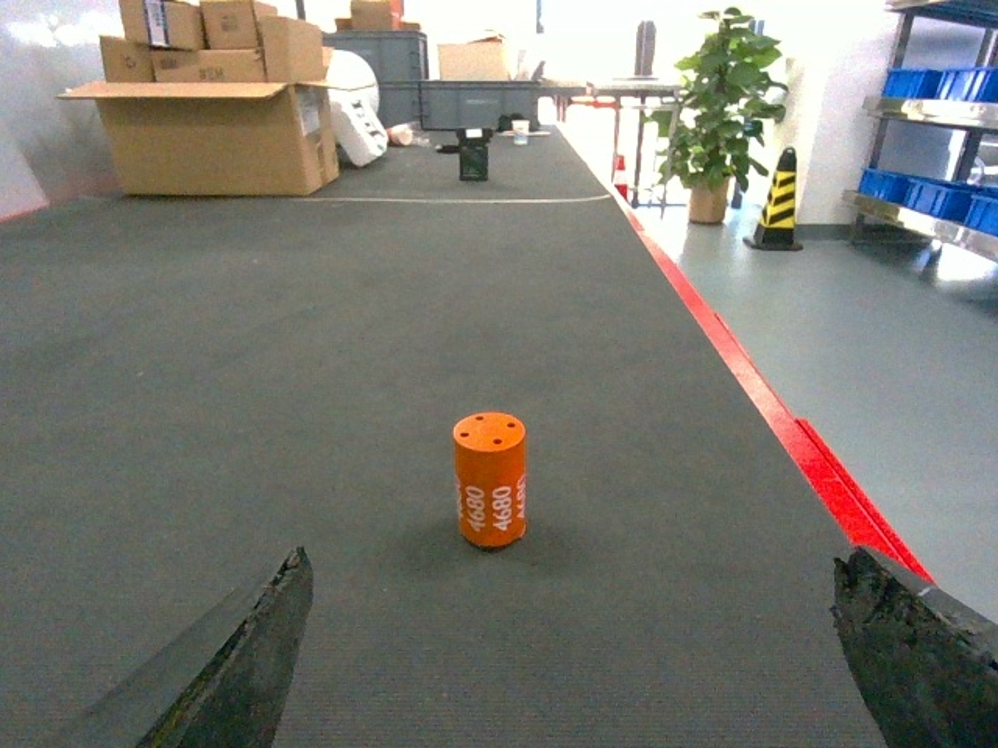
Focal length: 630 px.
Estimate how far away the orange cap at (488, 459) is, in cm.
40.6
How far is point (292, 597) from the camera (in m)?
0.093
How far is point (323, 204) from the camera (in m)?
1.410
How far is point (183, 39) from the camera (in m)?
1.383
